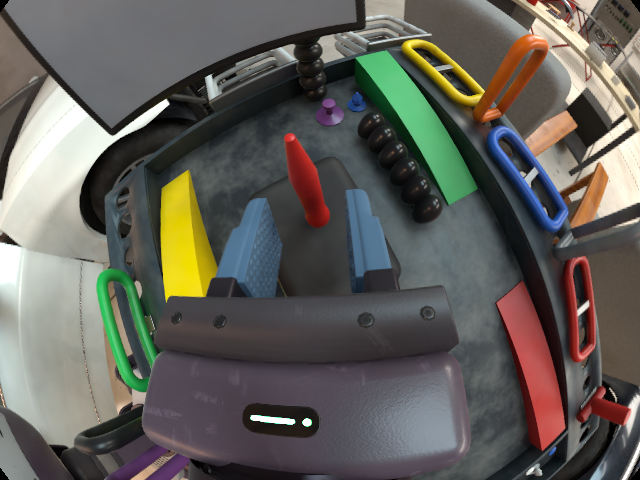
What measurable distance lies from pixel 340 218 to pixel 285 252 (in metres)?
0.048

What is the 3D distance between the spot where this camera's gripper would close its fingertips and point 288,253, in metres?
0.052

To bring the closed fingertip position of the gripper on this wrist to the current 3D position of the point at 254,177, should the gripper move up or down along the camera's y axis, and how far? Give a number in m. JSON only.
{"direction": "up", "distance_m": 0.054}

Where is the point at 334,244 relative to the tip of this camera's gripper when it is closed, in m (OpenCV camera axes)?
(0.016, 0.014, 0.042)

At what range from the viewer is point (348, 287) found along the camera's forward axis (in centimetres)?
16.5

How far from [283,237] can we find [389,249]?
8.0 centimetres

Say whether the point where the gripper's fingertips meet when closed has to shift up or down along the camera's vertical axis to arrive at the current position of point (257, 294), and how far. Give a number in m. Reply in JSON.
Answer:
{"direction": "down", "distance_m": 0.034}

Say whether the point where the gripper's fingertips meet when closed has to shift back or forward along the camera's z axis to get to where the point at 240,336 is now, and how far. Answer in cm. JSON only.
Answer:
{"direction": "back", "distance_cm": 7.0}

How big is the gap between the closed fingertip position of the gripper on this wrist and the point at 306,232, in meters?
0.046

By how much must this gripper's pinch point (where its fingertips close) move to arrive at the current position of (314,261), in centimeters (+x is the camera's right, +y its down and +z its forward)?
(0.1, 2.6, 4.1)

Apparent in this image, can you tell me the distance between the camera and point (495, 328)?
18.0cm

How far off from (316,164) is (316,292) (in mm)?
102

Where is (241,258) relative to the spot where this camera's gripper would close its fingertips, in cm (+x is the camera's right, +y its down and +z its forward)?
(-2.6, 1.8, -4.0)

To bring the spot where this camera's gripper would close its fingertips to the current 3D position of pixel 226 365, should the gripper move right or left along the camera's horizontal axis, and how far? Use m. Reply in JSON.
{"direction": "left", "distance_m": 0.020}

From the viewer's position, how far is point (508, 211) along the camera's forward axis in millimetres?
180

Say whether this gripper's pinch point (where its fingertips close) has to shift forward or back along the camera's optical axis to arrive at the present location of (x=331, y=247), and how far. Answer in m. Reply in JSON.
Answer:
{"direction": "forward", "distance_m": 0.042}

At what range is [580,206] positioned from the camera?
44.4 centimetres

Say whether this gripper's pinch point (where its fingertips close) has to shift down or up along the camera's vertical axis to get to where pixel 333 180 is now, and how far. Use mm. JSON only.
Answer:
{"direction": "up", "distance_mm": 36}

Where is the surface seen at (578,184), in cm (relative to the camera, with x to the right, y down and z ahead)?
(121.6, -26.1, 60.7)

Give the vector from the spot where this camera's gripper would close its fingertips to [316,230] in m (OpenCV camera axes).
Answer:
(0.003, 0.004, 0.045)
